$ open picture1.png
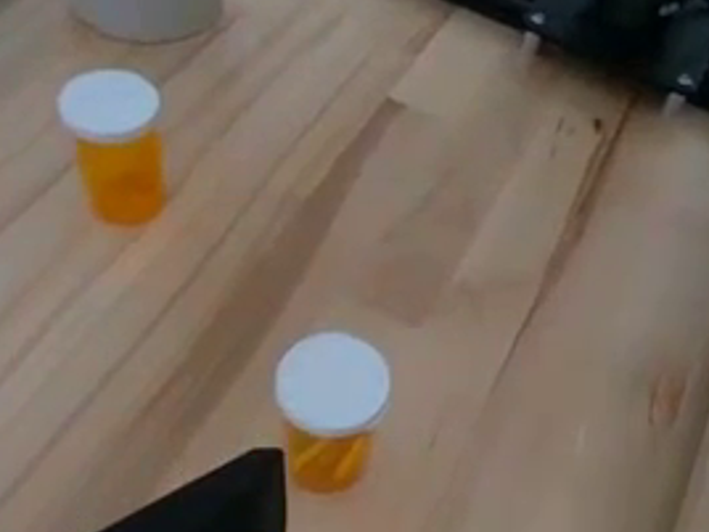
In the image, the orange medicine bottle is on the left.
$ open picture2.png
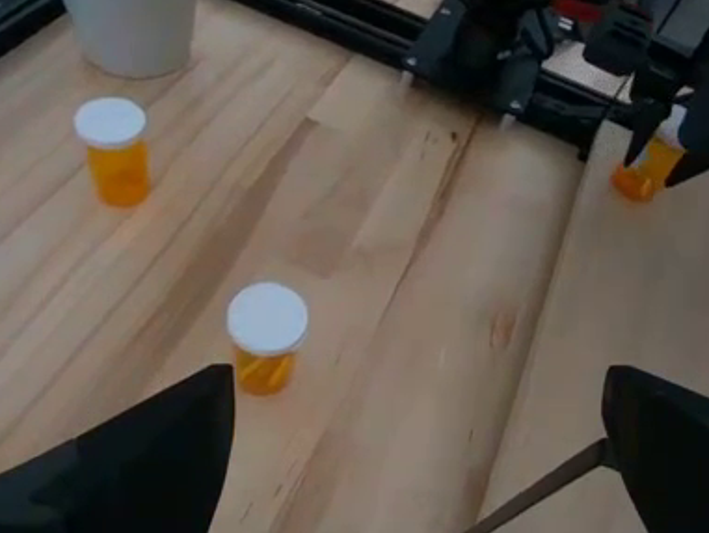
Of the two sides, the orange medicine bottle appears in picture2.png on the left.
